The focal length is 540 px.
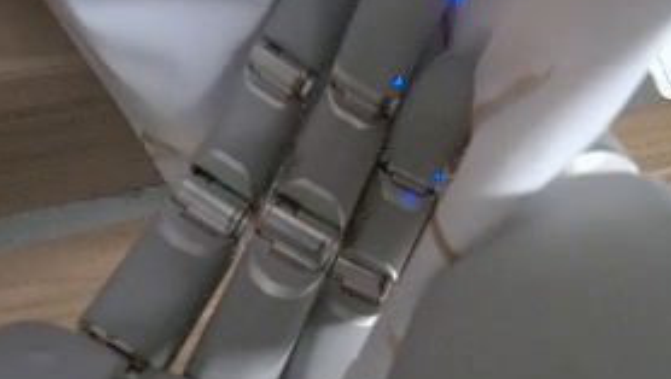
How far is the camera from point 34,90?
26.4 cm

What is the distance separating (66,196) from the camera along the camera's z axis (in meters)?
0.292

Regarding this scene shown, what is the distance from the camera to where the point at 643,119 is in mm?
557

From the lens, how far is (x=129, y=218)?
31.5cm

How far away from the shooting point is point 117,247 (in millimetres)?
319

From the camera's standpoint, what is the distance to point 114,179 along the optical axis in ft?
0.987

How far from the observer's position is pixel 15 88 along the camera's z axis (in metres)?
0.260
